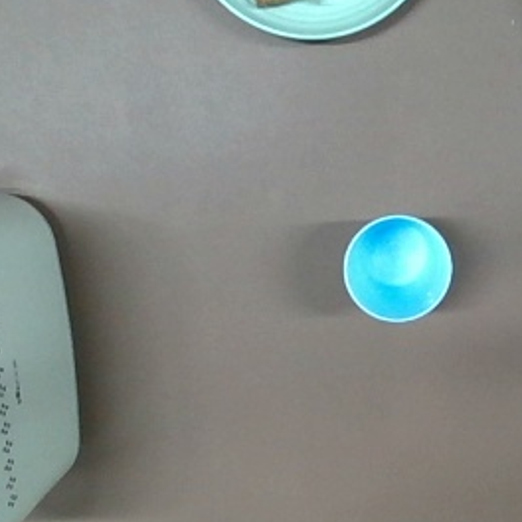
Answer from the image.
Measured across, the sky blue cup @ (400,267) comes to 3in.
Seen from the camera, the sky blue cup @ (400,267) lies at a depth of 25in.
